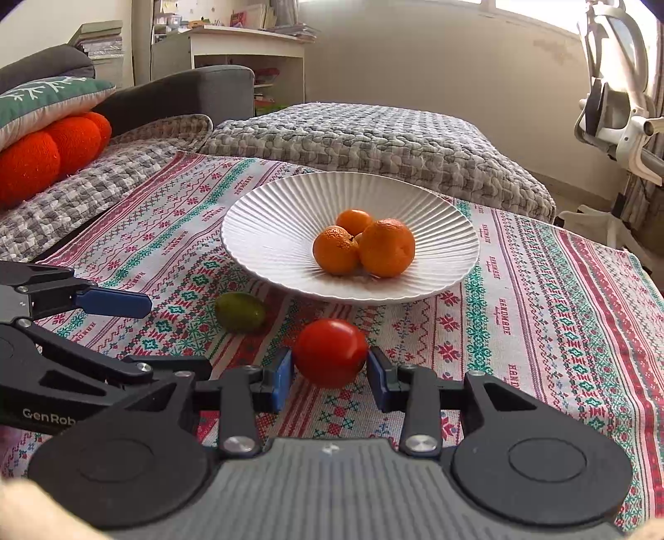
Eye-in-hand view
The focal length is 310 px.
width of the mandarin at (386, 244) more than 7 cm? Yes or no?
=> No
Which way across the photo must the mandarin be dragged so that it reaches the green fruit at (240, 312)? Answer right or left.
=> left
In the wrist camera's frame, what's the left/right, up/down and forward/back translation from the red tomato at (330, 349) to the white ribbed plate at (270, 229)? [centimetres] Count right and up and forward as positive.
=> (-5.1, 7.4, 13.2)
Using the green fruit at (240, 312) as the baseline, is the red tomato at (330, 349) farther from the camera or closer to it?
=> closer
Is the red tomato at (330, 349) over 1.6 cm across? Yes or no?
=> Yes
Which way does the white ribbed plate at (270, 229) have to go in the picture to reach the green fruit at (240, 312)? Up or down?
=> down
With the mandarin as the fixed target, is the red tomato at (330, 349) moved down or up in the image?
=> up
